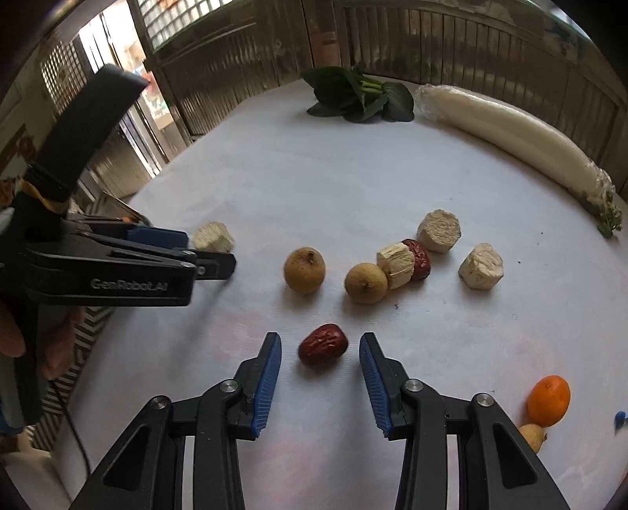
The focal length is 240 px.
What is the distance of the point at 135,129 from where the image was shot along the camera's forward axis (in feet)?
3.728

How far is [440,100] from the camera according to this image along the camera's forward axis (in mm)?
224

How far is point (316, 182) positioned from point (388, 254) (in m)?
0.117

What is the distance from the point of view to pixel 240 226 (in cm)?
19.8

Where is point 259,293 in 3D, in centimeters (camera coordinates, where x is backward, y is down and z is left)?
(-16.1, 1.0, 3.8)

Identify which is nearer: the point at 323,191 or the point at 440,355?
the point at 440,355

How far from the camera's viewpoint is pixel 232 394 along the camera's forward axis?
0.072 metres

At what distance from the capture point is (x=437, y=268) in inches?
5.93

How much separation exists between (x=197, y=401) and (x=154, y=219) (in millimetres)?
245

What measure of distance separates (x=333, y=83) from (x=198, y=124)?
86.8cm

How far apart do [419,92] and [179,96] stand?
1.003 m

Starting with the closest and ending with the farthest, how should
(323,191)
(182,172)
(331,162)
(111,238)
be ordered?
(111,238) → (323,191) → (331,162) → (182,172)

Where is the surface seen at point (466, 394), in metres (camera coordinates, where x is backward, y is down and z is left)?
(-0.107, 0.066, -0.086)

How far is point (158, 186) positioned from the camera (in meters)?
0.276

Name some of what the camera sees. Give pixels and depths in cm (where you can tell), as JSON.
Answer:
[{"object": "small orange", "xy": [548, 399]}, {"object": "small tan fruit", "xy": [531, 436]}, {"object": "red date", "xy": [322, 350], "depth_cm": 12.0}]

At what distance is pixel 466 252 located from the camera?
15.3 cm

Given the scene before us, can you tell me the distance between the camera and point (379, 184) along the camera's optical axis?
0.200 m

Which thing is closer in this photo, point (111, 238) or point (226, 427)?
point (226, 427)
